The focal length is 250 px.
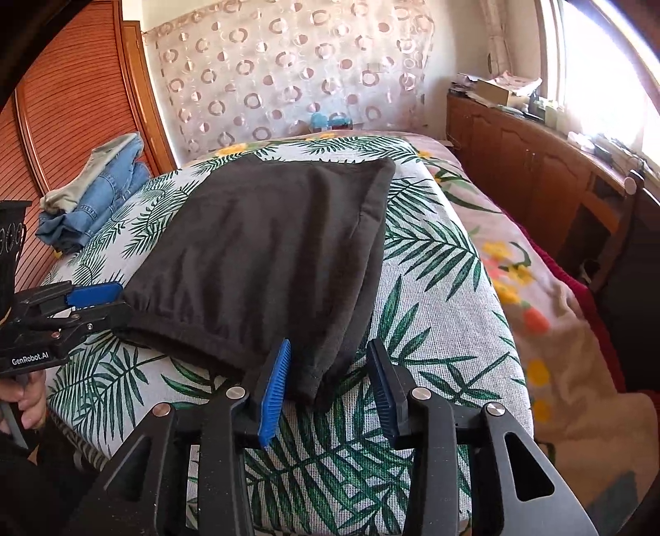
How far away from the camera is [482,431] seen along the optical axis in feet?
0.201

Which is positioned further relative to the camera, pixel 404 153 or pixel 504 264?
pixel 504 264

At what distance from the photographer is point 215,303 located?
0.159 meters

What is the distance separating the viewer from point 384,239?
0.191 meters

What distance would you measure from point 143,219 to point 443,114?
88.69 inches

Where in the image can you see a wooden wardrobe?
(74,103)

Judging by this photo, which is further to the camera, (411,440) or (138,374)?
(138,374)

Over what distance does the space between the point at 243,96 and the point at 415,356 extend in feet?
7.280

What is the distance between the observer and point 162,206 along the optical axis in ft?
1.042

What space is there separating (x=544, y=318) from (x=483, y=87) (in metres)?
1.720

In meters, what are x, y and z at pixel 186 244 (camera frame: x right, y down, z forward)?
(-0.122, -0.034, 0.203)

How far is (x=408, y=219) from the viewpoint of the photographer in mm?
207

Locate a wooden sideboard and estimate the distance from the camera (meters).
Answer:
(536, 165), 0.902 meters

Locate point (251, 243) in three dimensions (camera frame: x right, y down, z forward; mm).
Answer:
(-57, -31, 193)

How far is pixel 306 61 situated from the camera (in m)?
1.431

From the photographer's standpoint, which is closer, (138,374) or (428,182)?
(138,374)

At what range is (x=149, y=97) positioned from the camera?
1.433 meters

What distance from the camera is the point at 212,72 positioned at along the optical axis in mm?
1410

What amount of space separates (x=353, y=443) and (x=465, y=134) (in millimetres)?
2053
